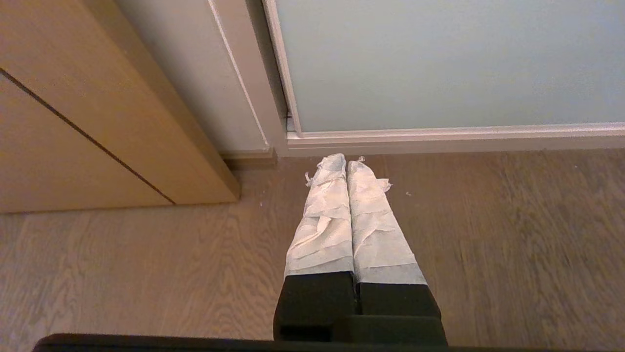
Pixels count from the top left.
<question>What's the camera's distance to the spot at pixel (460,55)? I need it in inches.</question>
<answer>About 20.9 inches</answer>
<question>whats closer to the camera the spot at pixel (578,250) or the spot at pixel (501,154)</question>
<answer>The spot at pixel (578,250)</answer>
<question>Looking at this photo, what's the depth of the spot at pixel (162,15)? I need it in inches.</question>
<answer>About 16.9 inches</answer>
<question>Estimate how far from the lens the spot at pixel (149,201) is. I need it in inches.</question>
<answer>About 28.5 inches</answer>
<question>Which is farther away in this picture, the spot at pixel (294,16) or the spot at pixel (382,78)?</question>
<answer>The spot at pixel (382,78)</answer>
<question>What distance separates the spot at pixel (460,55) from the spot at pixel (501,154)? I need it in inches.</question>
<answer>About 13.5 inches</answer>
